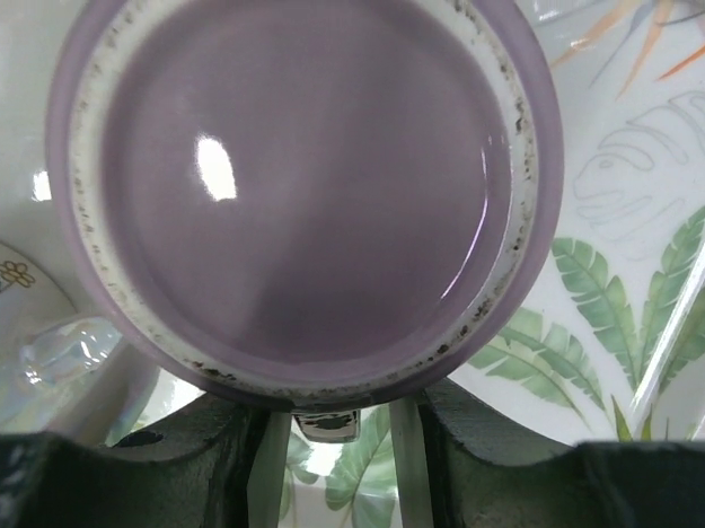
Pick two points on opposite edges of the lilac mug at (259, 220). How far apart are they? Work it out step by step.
Actual span ≈ 7.7 cm
Opposite edges: (61, 220), (555, 220)
Apparent span = 555 - 61 = 494 px
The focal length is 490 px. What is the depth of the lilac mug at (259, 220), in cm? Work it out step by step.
Distance from the camera = focal length × actual span / apparent span = 490 × 7.7 / 494 = 7.6 cm
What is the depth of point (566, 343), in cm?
18.0
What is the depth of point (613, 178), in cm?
16.0
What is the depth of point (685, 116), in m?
0.154
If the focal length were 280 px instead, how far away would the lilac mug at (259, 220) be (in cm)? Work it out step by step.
Distance from the camera = focal length × actual span / apparent span = 280 × 7.7 / 494 = 4.4 cm
